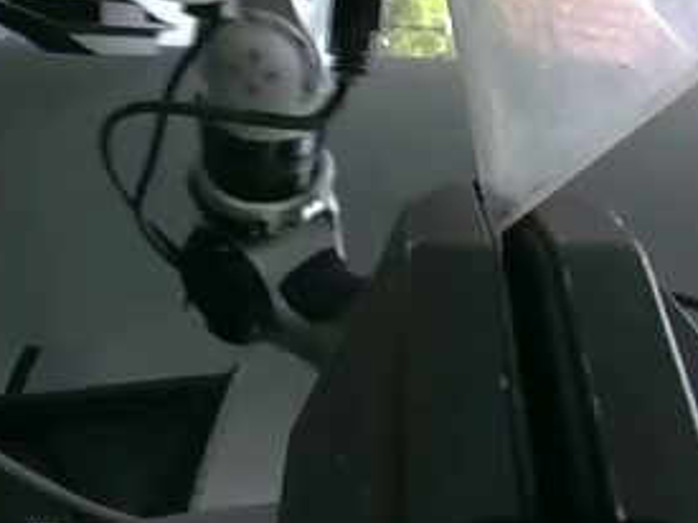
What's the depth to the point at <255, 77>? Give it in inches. 18 inches
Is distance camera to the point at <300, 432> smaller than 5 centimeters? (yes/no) no
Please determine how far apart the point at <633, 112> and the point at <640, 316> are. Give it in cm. 3 centimeters
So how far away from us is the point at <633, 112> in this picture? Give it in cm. 9 centimeters
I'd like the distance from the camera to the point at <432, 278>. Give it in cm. 7 centimeters
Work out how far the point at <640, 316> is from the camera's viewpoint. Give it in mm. 69 millimeters
